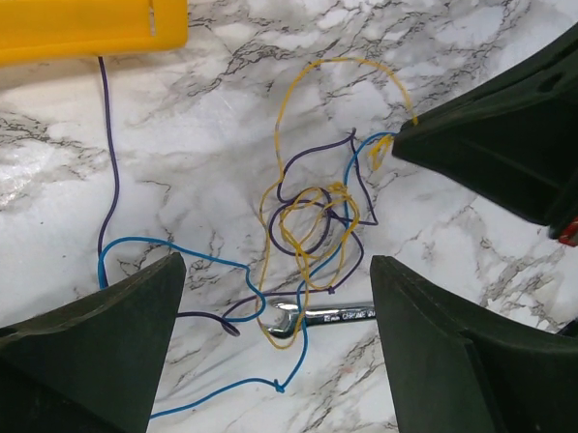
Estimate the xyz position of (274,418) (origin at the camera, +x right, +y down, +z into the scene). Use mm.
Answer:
(-9, 130, 243)

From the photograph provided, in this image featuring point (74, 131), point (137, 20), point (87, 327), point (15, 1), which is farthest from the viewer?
point (74, 131)

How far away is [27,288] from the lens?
0.184m

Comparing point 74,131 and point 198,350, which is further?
point 198,350

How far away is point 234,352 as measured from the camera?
0.229 m

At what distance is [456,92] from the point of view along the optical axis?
28.4 centimetres

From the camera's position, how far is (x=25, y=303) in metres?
0.184

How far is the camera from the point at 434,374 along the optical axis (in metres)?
0.086

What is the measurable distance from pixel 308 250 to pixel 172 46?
138 millimetres

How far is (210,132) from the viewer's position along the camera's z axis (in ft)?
0.702

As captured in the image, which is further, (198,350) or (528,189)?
(198,350)

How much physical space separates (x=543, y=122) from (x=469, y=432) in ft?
0.421

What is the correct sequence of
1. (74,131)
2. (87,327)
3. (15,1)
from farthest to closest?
(74,131) > (15,1) > (87,327)

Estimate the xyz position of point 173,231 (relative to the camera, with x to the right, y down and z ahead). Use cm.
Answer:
(-6.3, 0.8, 21.0)

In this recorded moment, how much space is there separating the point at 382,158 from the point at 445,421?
20.3cm

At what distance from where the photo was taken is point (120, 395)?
9.3 cm

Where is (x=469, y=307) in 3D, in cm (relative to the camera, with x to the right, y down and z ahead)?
(4.4, 2.2, 9.1)

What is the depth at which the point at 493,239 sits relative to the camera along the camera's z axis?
0.312m

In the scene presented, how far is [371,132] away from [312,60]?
0.202 ft

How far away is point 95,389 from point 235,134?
16.2 centimetres

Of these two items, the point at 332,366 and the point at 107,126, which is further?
the point at 332,366

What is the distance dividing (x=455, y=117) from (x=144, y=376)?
16.0cm

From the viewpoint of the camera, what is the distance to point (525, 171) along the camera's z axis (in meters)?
0.164
